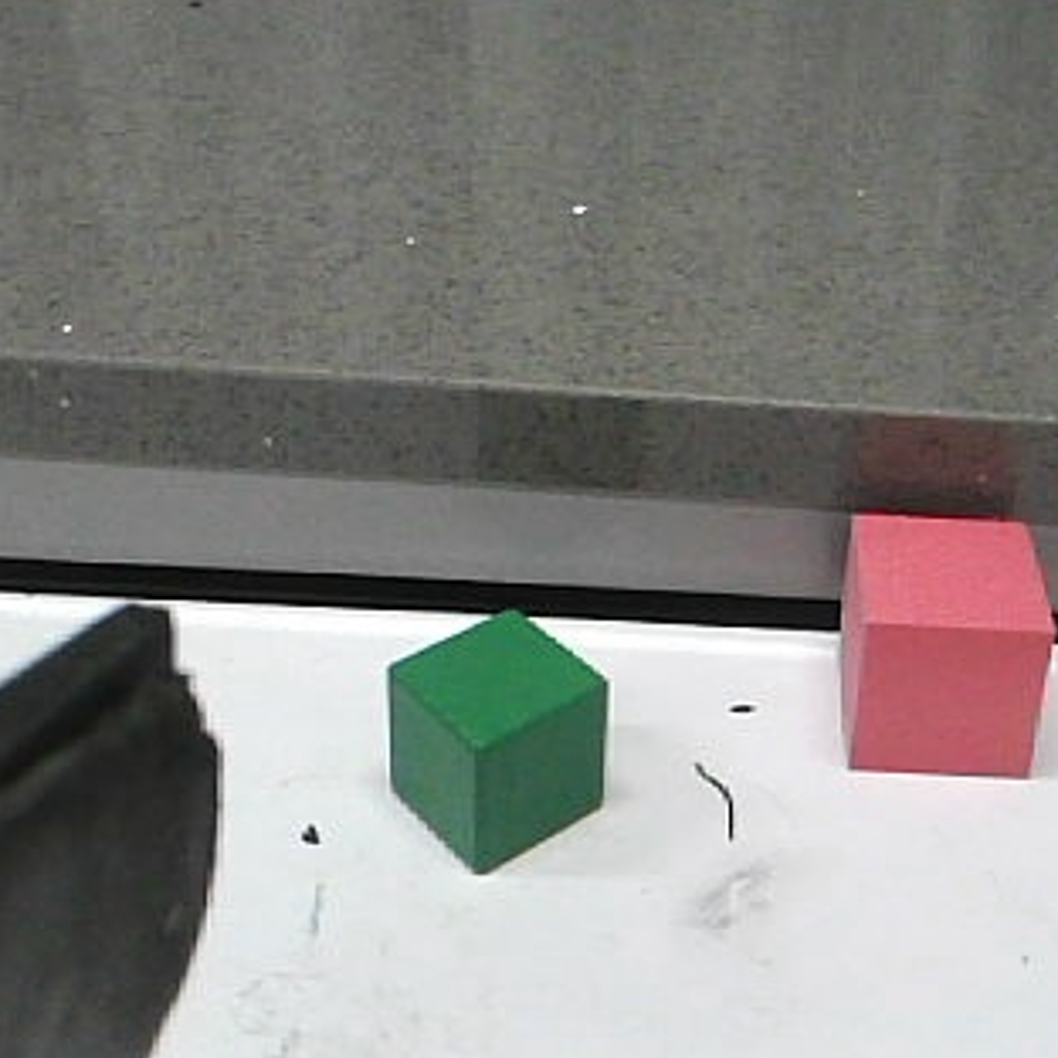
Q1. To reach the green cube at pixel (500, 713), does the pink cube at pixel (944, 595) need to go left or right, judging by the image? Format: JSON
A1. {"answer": "left"}

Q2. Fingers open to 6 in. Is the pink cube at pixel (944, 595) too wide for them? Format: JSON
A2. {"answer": false}

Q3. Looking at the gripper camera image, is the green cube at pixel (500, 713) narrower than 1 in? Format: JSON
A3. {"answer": false}

